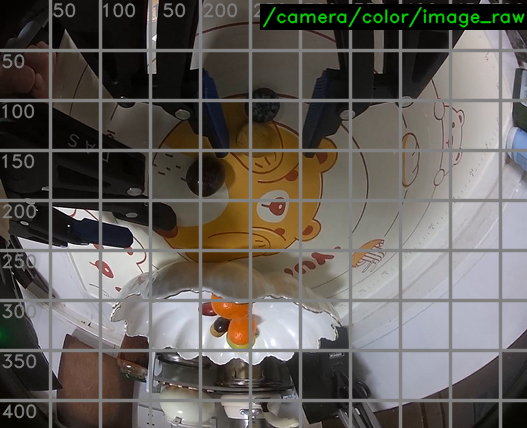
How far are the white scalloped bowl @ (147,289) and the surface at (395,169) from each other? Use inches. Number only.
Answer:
9
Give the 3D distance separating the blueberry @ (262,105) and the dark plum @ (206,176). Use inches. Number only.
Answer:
2
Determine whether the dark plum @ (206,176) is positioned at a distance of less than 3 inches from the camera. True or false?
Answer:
false
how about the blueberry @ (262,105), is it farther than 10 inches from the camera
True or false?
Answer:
false
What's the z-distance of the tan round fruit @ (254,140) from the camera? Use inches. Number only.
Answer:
5
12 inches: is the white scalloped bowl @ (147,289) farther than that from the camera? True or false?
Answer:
false
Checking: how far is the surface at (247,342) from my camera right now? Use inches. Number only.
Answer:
9
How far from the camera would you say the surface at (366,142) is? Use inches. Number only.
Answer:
5
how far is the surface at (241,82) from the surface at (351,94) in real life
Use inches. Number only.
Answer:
3
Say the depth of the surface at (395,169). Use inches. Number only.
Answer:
6
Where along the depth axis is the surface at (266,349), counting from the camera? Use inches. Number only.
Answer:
11
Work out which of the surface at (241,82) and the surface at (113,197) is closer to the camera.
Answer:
surface at (113,197)
